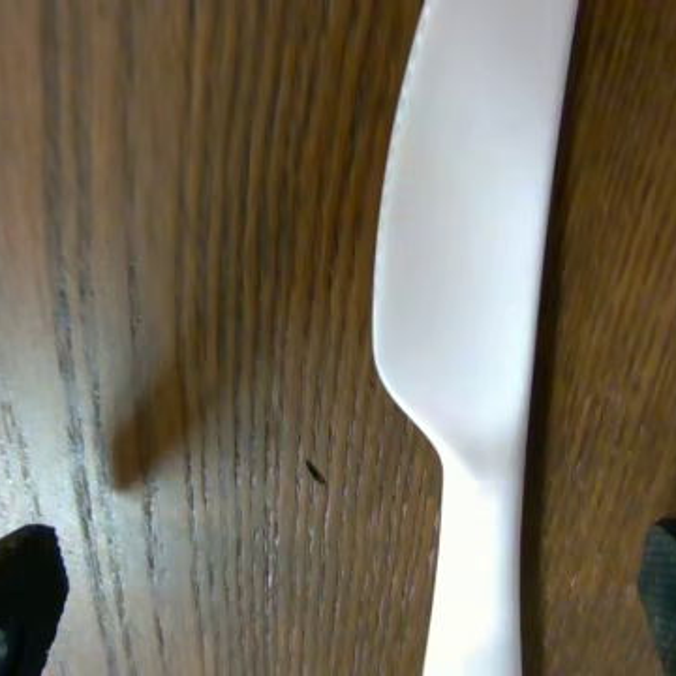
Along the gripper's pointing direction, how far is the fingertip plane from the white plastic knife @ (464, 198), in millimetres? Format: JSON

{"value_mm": 7}

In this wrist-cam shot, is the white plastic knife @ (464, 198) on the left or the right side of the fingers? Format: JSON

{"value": "right"}

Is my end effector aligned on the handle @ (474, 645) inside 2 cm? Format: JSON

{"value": false}

